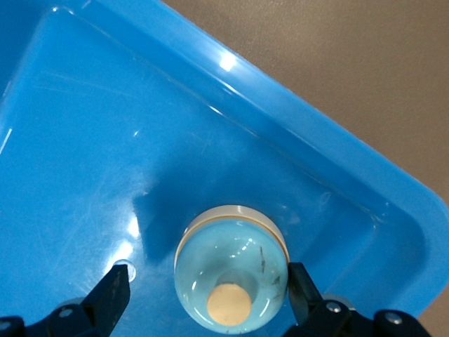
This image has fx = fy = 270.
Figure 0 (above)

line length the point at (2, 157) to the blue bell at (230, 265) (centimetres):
15
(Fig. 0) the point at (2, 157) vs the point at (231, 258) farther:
point at (2, 157)
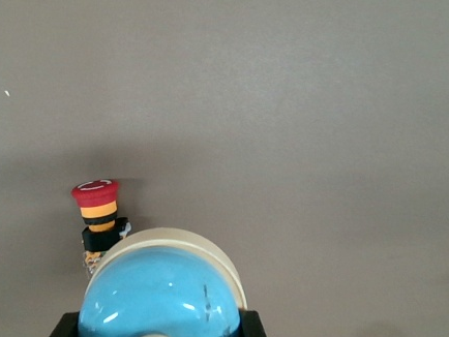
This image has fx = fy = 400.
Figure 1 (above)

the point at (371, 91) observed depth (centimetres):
35
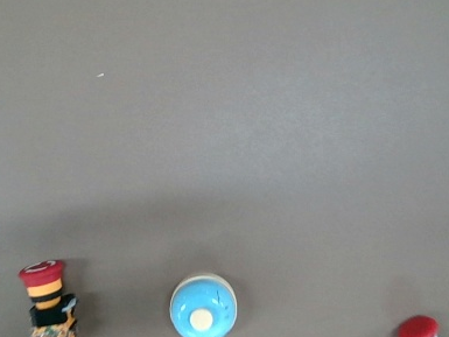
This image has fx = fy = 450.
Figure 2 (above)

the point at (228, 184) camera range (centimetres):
43
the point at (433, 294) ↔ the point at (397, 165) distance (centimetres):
13
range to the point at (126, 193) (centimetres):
43
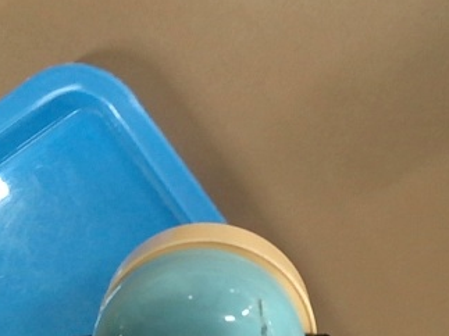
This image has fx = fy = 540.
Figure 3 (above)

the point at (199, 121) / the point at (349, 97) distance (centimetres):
9
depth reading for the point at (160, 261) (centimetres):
14
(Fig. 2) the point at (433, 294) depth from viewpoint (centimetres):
43
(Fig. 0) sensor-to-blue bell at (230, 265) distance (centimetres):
13
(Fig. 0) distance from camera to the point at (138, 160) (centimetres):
16
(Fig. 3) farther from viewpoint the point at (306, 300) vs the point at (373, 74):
point at (373, 74)
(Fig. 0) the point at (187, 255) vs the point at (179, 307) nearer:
point at (187, 255)
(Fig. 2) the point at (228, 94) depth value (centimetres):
43
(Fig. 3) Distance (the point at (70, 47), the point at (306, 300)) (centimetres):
21
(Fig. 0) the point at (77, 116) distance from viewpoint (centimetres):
15
